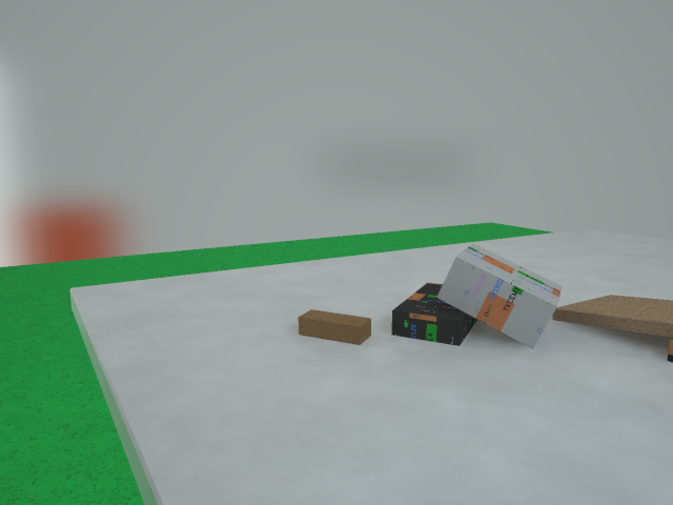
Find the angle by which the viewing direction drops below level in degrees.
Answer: approx. 11°
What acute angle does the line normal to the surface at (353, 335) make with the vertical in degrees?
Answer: approx. 90°
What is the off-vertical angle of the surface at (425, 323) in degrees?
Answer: approx. 0°
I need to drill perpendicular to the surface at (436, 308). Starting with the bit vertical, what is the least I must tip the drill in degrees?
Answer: approx. 0°
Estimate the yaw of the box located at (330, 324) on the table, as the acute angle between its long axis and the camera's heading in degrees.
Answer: approx. 65°
